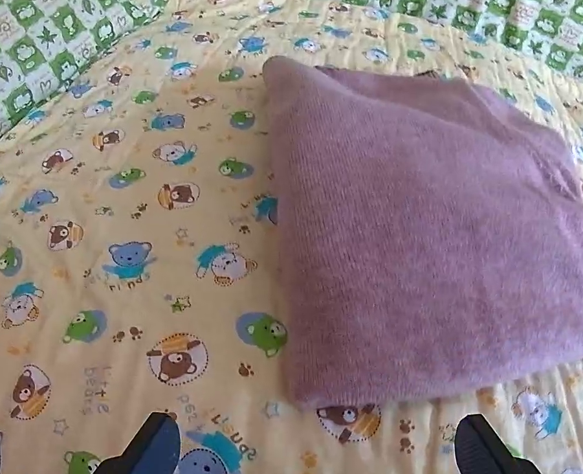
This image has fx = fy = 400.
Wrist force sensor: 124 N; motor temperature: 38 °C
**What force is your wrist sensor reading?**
124 N

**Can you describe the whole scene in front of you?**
A purple, fuzzy knit item lies on pale yellow fabric printed with little cartoon bears. Green and white checked fabric shows at the top corners, and two dark gripper tips are visible along the bottom edge.

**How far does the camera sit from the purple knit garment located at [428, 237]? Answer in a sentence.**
That's 202 millimetres.

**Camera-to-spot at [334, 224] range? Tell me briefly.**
Roughly 206 millimetres.

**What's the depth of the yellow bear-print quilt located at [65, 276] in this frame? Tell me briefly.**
Depth: 226 millimetres.

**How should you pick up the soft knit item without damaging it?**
I should pinch a fold of the fabric gently and lift slowly so the knit doesn't snag or stretch.

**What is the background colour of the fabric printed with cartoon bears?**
It is a pale yellow.

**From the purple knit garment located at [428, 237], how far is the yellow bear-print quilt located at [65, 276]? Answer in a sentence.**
The distance is about 219 millimetres.

